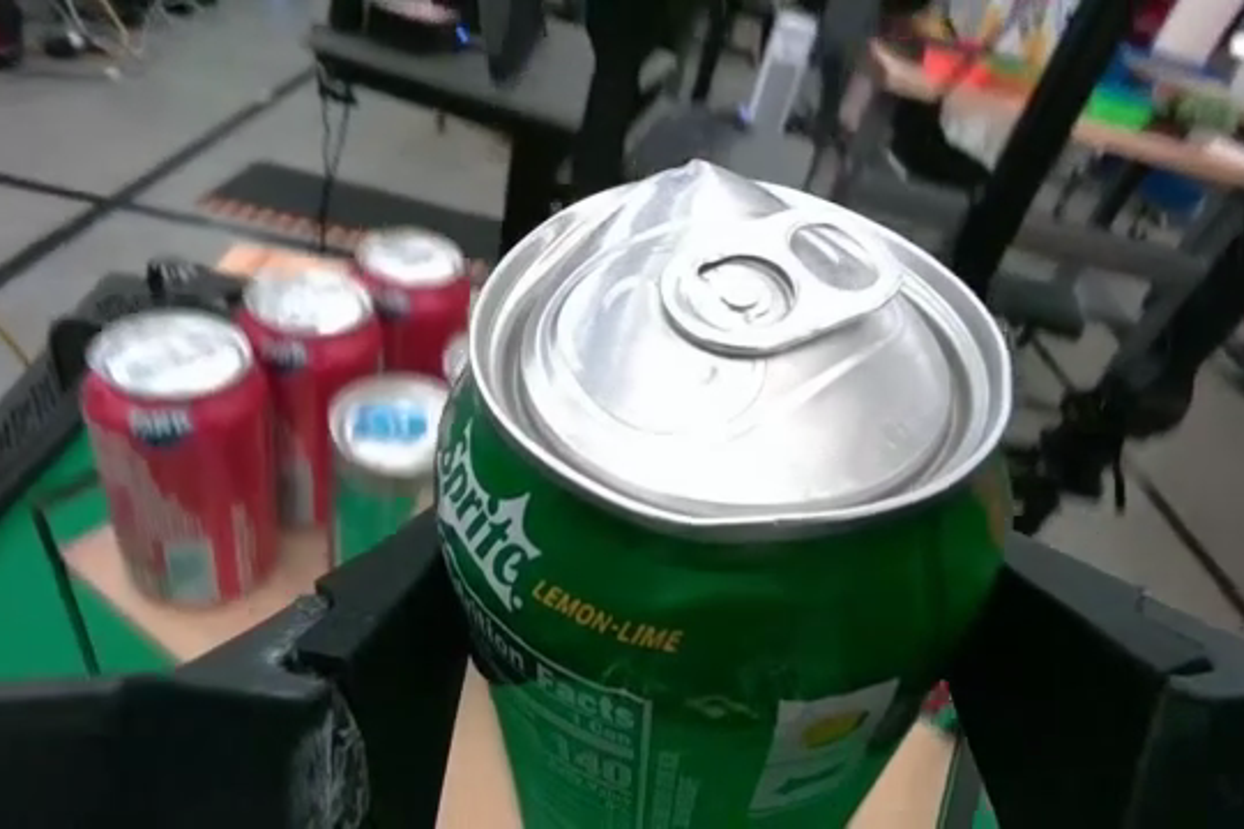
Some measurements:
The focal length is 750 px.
Look at the green soda can near (726, 503). Is the red can near (173, 394) closer to the camera than that, or farther?
Farther
Given that the wooden board near (190, 632) won't move, must the green soda can near (726, 503) go left or right to reach it?
Left
From the camera's point of view, does the wooden board near (190, 632) need to move closer or farther to get to the green soda can near (726, 503)?
Closer
